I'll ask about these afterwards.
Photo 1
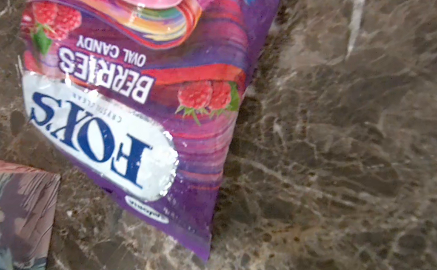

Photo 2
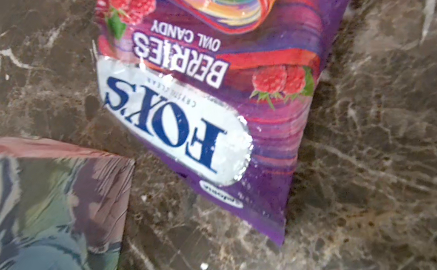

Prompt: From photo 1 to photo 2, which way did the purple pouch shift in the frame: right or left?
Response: Right.

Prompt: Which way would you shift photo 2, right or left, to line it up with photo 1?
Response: Left.

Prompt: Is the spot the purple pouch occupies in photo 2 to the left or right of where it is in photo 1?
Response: Right.

